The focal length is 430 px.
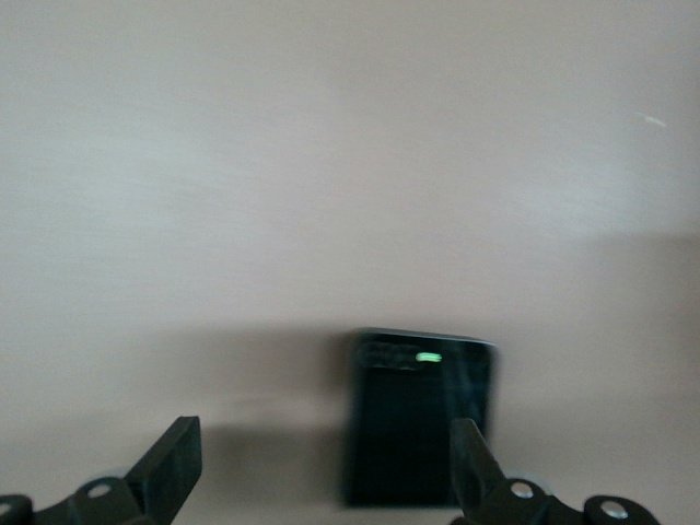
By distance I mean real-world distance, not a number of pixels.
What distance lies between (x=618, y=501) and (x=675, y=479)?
0.678 feet

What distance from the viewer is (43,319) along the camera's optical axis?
0.180 metres

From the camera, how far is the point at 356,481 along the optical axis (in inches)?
7.66

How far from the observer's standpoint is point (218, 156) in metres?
0.195

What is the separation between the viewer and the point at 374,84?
0.686ft

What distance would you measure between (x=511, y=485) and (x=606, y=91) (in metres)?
0.225

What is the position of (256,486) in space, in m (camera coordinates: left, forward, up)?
(0.045, 0.198, -0.103)

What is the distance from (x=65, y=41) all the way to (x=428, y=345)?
211mm

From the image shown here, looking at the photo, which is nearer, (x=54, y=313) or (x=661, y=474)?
(x=54, y=313)

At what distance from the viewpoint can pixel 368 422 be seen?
0.643ft

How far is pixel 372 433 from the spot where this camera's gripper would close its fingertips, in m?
0.040

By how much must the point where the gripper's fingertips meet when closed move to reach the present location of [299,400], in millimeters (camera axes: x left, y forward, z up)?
(16, 37, -1)

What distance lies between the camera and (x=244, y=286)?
19.7 cm

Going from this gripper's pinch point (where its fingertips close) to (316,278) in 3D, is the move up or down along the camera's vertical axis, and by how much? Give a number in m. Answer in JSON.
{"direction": "up", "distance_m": 0.057}

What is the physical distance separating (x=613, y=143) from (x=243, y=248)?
21.0 cm

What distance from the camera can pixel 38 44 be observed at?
0.591ft

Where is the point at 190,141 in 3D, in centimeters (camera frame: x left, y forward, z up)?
(7.4, 19.2, 5.7)

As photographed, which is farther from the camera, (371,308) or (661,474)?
(661,474)

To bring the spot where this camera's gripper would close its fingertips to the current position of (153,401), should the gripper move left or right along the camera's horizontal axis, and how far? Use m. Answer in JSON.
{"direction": "left", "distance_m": 0.079}

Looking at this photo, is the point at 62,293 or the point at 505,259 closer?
the point at 62,293

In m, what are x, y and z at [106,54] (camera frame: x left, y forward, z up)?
(0.109, 0.185, 0.094)

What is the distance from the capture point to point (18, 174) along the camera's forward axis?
17.8cm

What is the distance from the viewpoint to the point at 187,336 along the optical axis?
7.54 inches

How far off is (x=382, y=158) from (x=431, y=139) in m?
0.028

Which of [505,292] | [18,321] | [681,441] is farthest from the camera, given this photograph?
[681,441]

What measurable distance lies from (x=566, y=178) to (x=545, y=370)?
0.105 m

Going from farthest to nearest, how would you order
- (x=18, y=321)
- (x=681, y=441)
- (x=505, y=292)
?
1. (x=681, y=441)
2. (x=505, y=292)
3. (x=18, y=321)
